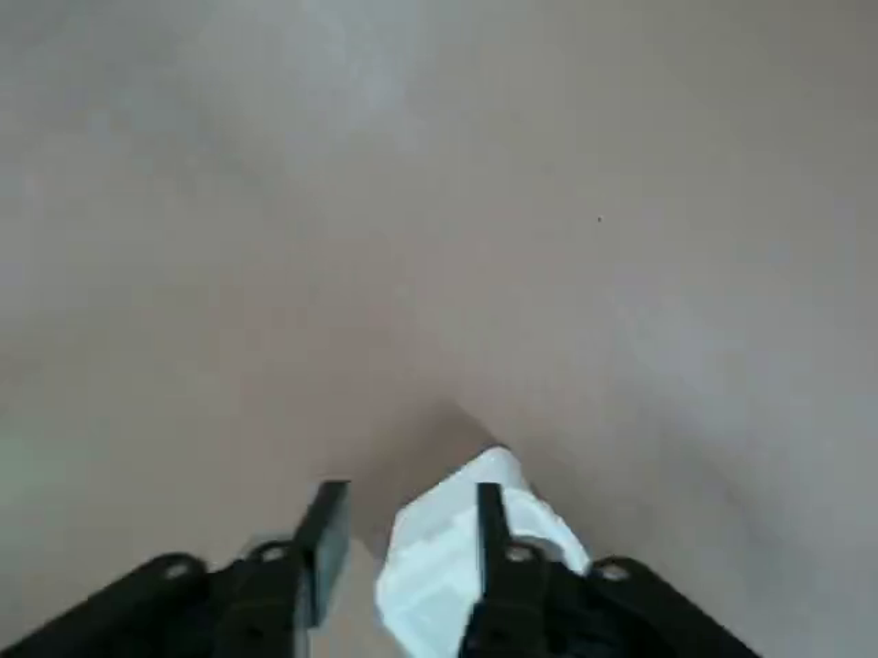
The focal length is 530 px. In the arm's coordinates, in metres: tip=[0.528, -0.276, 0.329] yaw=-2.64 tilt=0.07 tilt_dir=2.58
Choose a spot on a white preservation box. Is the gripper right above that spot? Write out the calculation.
White preservation box: pixel (428, 588)
Where the gripper would land: (425, 323)
Error right in the picture ≈ 0.001 m
Error up in the picture ≈ -0.177 m
Picture right, in the arm's axes = (cos(yaw), sin(yaw)) = (cos(-2.64), sin(-2.64)) = (-0.877, -0.481)
Picture up, in the arm's axes = (-sin(yaw), cos(yaw)) = (0.481, -0.877)
Move = error right × picture right + error up × picture up = 0.001 × (-0.877, -0.481) + (-0.177) × (0.481, -0.877) = (-0.086, 0.155) m
Target = tip + move = (0.528, -0.276) + (-0.086, 0.155) = (0.442, -0.121) m
Distance to move = √((-0.086)² + 0.155²) = 0.177 m
Lined up (within 0.02 m)? 0.177 ≥ 0.02, so no
